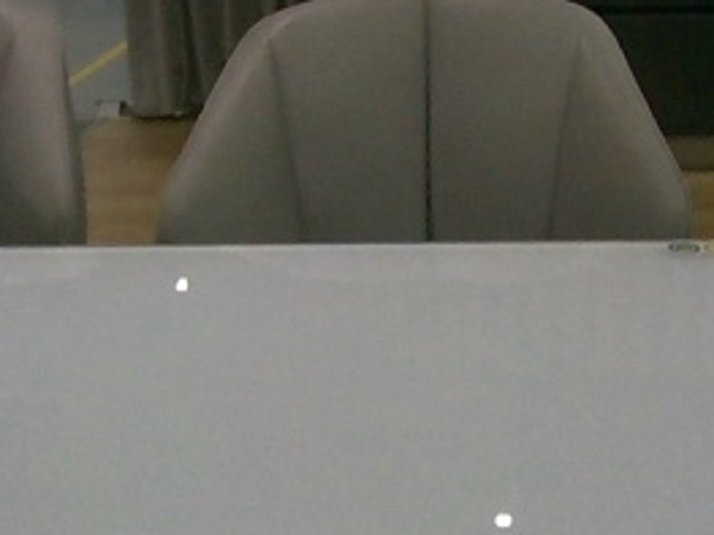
Q1. Figure out whether point (x=237, y=210) or point (x=248, y=378) is nearer the camera.
A1. Point (x=248, y=378).

Q2. What's the straight distance from point (x=476, y=85) over to point (x=628, y=191)? Roughly is fine.
A2. About 170 millimetres.

Q3. Let me know the depth of point (x=498, y=142). Roughly is fine.
A3. About 1009 millimetres.

Q4. How far away from the viewer does point (x=568, y=63) sit? Roughly is fine.
A4. About 1000 millimetres.

Q5. Depth of point (x=240, y=161) from the viewer? Roughly is fine.
A5. About 988 millimetres.

Q6. From this vantage point, how far off is point (x=628, y=191)? Roughly is fine.
A6. About 961 millimetres.

Q7. Tell me how far it is between point (x=498, y=142) and point (x=248, y=378). Roughly is fine.
A7. About 403 millimetres.

